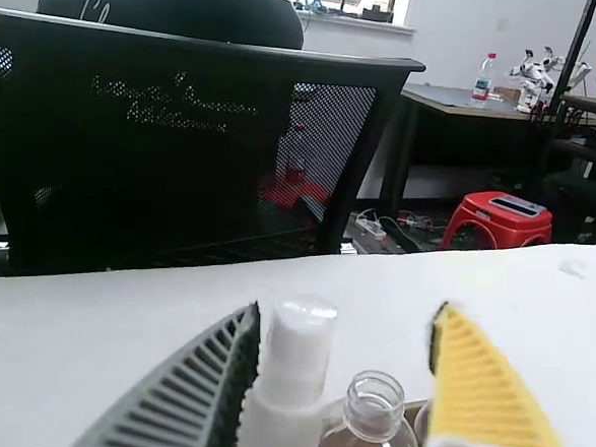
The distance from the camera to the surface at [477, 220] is 1.52 metres.
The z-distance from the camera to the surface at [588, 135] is 1.67 metres.
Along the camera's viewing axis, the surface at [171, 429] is 0.08 metres out.
